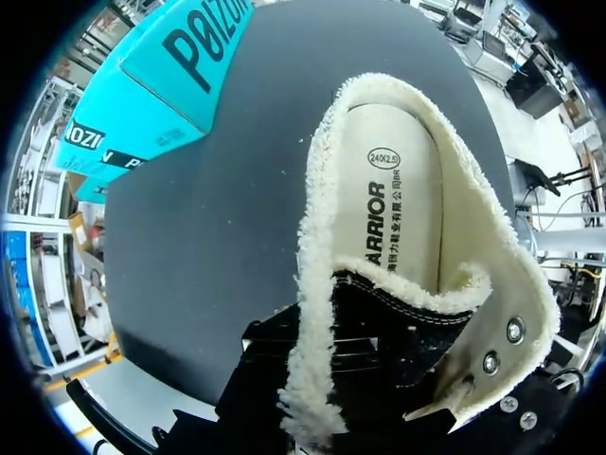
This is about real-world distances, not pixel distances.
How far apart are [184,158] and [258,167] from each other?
11.1cm

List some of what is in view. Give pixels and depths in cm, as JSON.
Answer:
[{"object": "insole", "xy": [399, 189], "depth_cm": 13.9}]

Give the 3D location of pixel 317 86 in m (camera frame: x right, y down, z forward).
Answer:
(0.010, -0.174, 0.191)

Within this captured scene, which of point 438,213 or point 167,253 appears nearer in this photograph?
point 438,213

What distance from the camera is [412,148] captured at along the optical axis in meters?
0.14

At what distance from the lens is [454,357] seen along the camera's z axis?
6.29 inches

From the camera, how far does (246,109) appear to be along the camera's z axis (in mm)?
200

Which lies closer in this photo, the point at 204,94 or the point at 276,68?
the point at 204,94

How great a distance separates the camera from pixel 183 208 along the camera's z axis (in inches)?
8.01

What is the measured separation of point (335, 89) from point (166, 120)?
0.19 meters

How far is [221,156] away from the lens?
7.88 inches

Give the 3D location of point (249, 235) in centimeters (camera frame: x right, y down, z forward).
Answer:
(-5.9, 0.2, 19.2)

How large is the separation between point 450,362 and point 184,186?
0.39 metres

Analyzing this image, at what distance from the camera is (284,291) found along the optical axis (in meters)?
0.19

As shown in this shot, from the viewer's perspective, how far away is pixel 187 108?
15.1cm

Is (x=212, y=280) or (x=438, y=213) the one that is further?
(x=212, y=280)

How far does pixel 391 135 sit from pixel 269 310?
0.642 ft

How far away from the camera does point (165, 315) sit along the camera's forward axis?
0.666 ft
